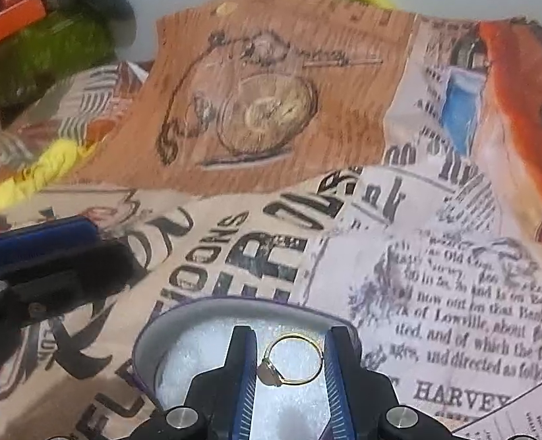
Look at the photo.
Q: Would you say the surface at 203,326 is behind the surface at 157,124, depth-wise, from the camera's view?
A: No.
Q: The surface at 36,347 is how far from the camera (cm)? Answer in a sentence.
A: I'd say 23.6 cm.
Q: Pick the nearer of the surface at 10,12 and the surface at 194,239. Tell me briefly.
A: Closer: the surface at 194,239
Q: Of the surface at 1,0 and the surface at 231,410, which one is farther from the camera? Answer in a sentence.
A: The surface at 1,0 sits farther back.
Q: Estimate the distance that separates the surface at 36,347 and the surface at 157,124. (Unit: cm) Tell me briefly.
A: Straight line: 36.8 cm.
